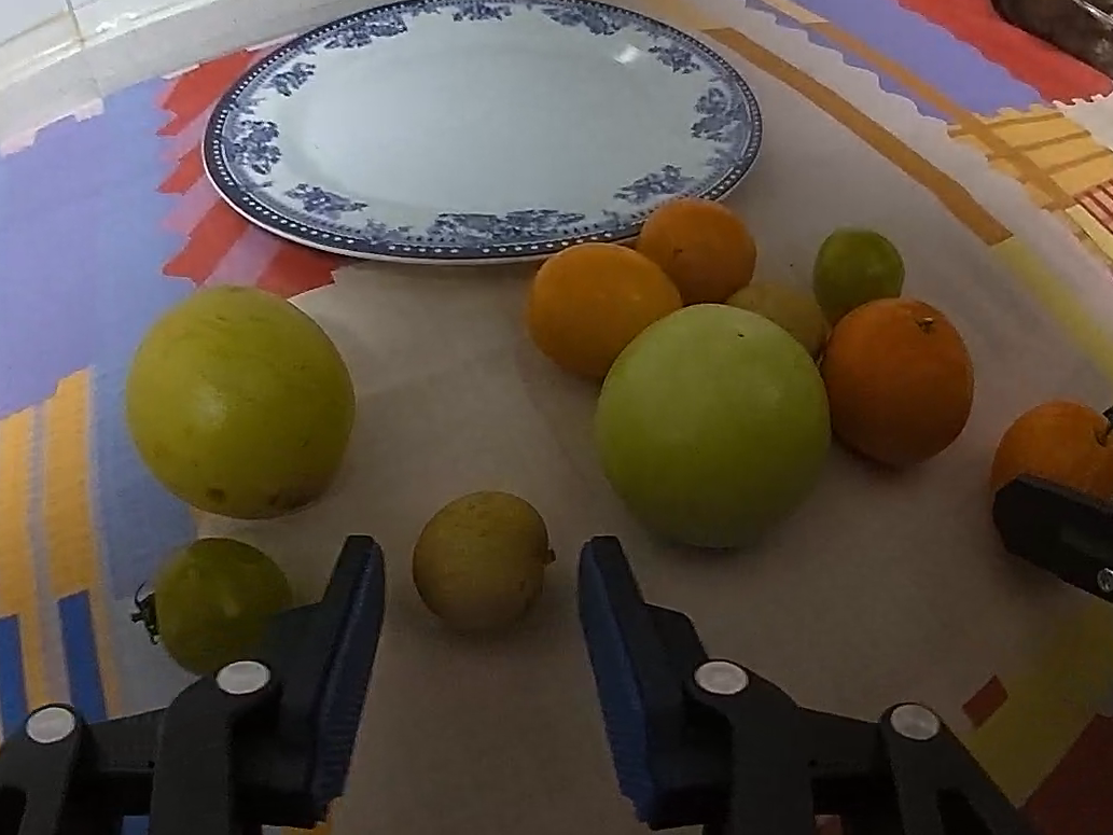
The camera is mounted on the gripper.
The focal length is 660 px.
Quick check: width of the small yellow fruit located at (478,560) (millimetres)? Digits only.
25

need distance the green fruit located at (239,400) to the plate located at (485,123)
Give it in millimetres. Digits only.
169

